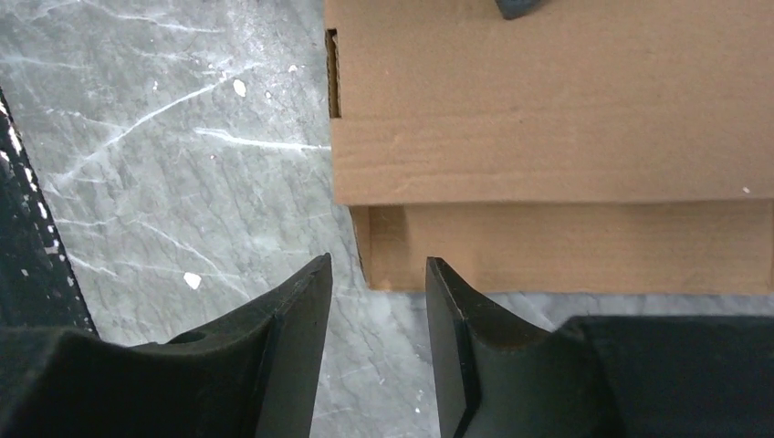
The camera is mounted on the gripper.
is the box located at (555, 145) more right than the gripper fingers
Answer:
yes
Is the box located at (555, 145) beyond where the jaws end up after a 0.7cm advance along their pointing direction?
Answer:
yes
